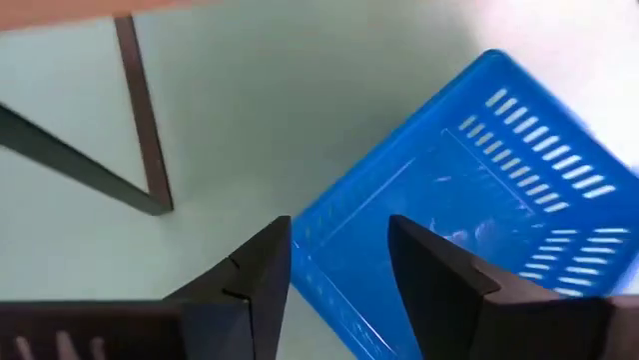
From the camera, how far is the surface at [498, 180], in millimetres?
Approximately 203mm.
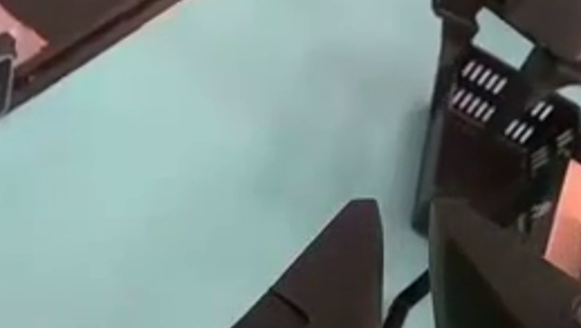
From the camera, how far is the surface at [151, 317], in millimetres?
Approximately 347mm.
